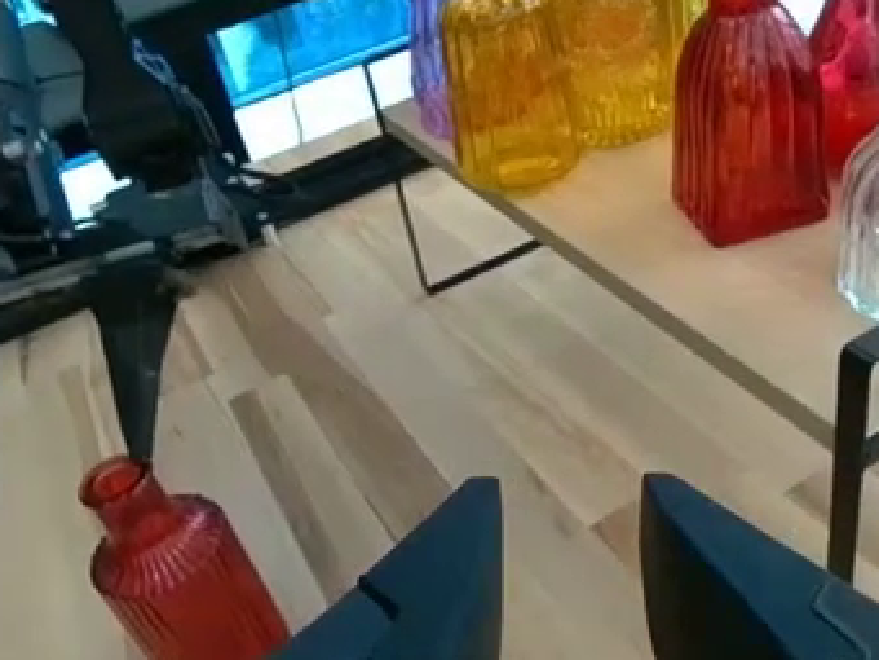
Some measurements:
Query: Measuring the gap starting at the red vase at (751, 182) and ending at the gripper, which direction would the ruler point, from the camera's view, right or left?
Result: Left
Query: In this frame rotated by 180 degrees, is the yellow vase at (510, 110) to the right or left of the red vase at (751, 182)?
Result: Right
